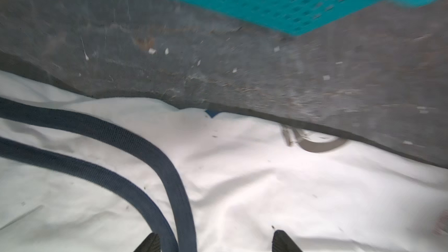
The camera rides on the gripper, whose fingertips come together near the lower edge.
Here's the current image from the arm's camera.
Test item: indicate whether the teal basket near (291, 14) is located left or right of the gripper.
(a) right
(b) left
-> a
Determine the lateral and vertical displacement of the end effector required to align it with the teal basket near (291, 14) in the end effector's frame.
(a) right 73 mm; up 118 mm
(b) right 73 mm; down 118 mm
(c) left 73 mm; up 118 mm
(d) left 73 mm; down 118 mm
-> a
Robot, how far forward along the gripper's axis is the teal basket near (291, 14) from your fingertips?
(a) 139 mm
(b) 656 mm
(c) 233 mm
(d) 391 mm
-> a
